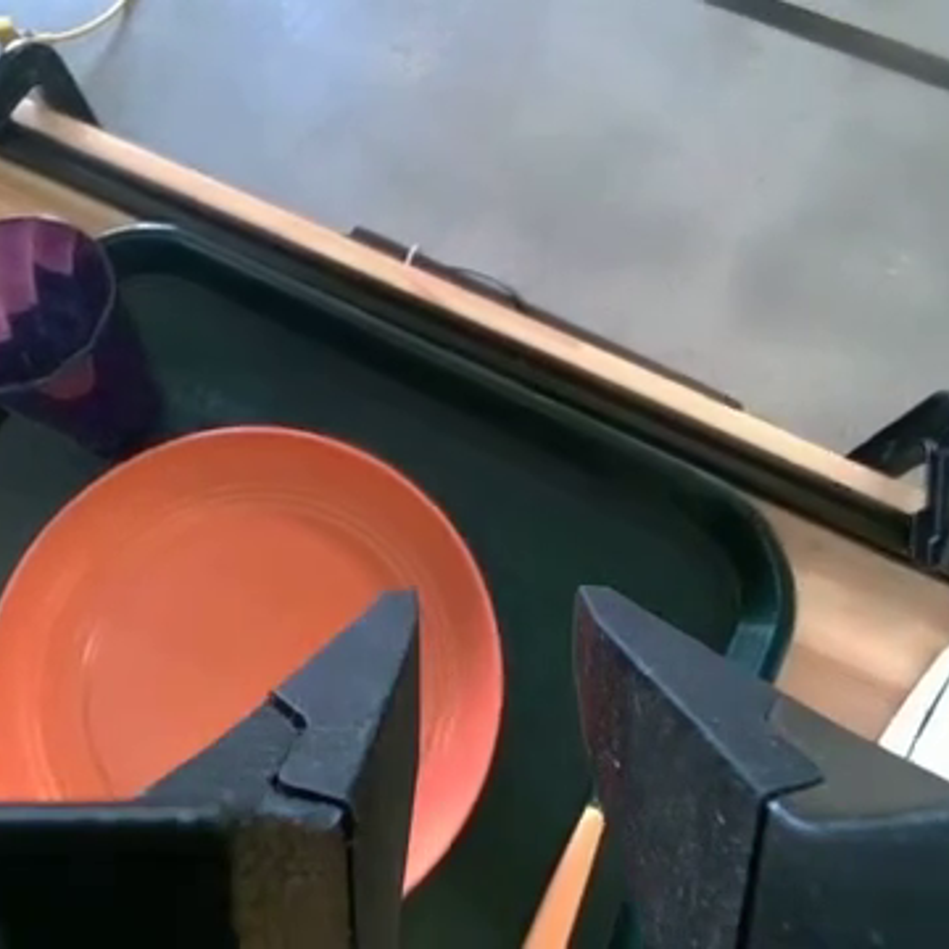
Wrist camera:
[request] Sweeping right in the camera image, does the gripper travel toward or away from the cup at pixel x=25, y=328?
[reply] away from
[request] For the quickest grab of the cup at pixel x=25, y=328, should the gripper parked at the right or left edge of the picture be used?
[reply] left
